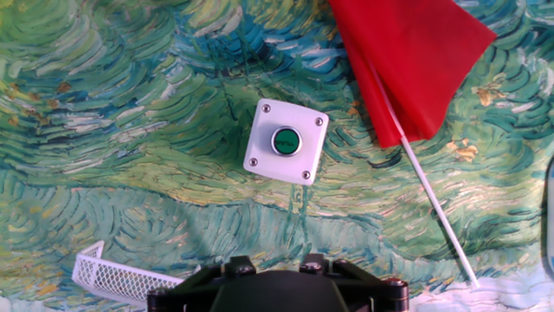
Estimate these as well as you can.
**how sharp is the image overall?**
A bit soft and low-res

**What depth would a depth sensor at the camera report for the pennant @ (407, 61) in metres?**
0.44 m

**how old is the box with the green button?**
Can't tell from the photo

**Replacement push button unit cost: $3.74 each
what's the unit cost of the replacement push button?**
$3.74 each

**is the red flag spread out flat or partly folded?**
The red flag is partly folded over near its pole.

